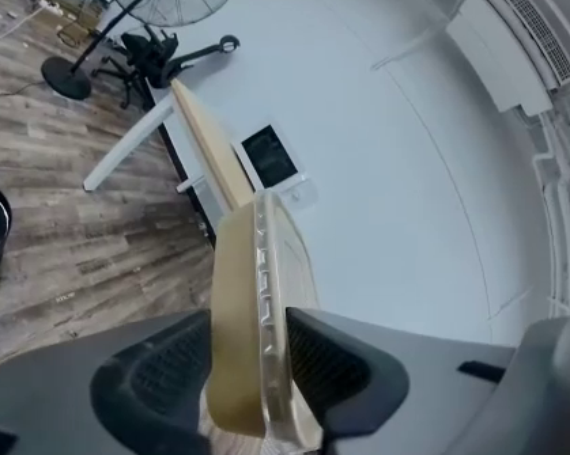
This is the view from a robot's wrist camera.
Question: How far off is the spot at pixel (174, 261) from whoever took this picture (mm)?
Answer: I'd estimate 1352 mm.

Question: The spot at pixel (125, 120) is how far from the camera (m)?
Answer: About 1.377 m.

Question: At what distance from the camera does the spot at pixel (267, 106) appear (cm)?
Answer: Depth: 176.2 cm.

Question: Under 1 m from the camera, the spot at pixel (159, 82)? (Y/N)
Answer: N.

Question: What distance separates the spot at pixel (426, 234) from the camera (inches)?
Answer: Roughly 70.3 in.

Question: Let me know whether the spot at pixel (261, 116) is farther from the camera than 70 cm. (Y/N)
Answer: Y.

